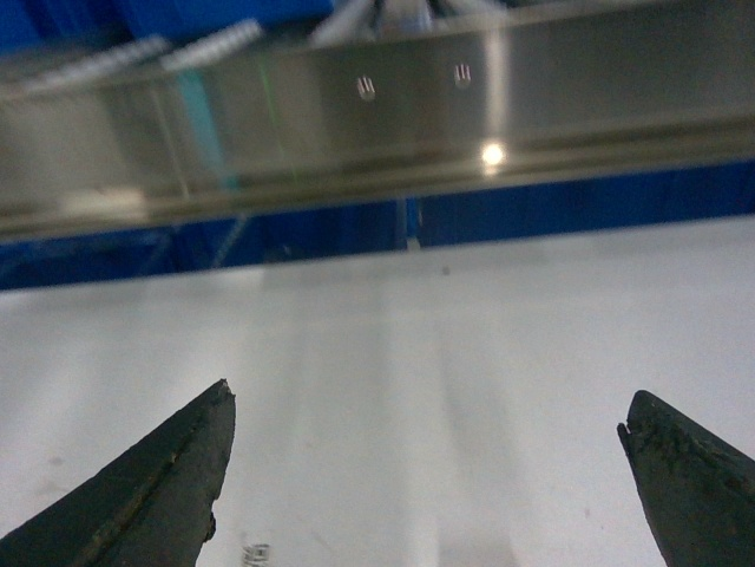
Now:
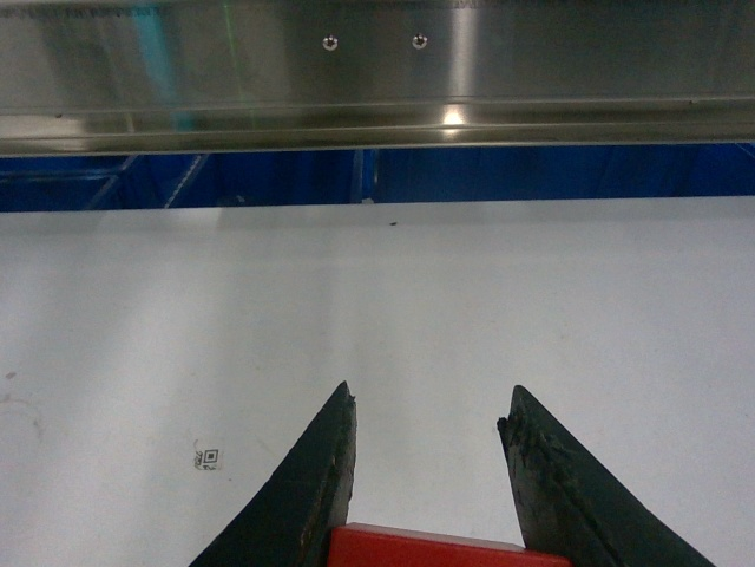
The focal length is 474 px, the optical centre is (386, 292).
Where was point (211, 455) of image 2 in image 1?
[261, 551]
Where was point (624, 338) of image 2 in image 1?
[732, 389]
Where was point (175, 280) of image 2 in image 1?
[219, 348]
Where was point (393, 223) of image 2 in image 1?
[445, 271]
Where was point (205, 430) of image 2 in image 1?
[255, 520]
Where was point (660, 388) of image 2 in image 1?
out of view
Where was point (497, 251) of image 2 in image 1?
[564, 293]
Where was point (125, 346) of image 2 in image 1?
hidden
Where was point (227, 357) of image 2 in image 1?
[275, 432]
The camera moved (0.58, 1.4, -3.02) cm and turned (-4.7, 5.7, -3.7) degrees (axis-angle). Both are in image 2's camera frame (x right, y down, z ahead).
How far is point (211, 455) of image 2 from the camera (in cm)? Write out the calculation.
In image 1: (261, 551)
Lens distortion: small
Without the rotation = (261, 551) rotated by (4.7, -5.7, 3.7) degrees = (200, 500)
Disparity in y = 500 - 455 = 45 px
Pixels from centre = 500 - 292 = 208 px
Depth = (focal length * move down - pixels from centre * move ahead) / disparity = (474 * 1.4 - 208 * (-3.02)) / 45 = (663.6 - (-628.16)) / 45 = 1291.76 / 45 = 28.7 cm
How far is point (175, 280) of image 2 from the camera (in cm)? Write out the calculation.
In image 1: (219, 348)
Lens distortion: small
Without the rotation = (219, 348) rotated by (4.7, -5.7, 3.7) degrees = (163, 298)
Disparity in y = 298 - 280 = 18 px
Pixels from centre = 298 - 292 = 6 px
Depth = (focal length * move down - pixels from centre * move ahead) / disparity = (474 * 1.4 - 6 * (-3.02)) / 18 = (663.6 - (-18.12)) / 18 = 681.72 / 18 = 37.9 cm
